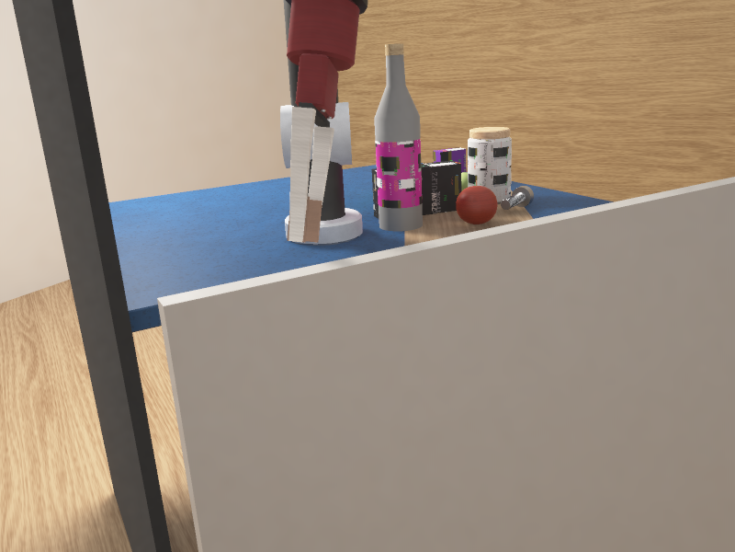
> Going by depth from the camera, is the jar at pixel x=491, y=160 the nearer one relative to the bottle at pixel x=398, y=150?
nope
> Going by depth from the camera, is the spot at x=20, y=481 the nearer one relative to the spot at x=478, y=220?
nope
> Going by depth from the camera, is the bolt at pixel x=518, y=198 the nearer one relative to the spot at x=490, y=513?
nope
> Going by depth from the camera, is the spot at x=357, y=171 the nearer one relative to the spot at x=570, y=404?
nope
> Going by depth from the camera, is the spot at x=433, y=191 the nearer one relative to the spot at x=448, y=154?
yep
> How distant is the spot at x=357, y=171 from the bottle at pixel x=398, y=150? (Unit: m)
approx. 0.64 meters
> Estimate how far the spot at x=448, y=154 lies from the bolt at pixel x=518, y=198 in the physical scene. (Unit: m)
approx. 0.27 meters
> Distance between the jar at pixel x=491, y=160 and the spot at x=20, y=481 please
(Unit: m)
approx. 1.48 meters
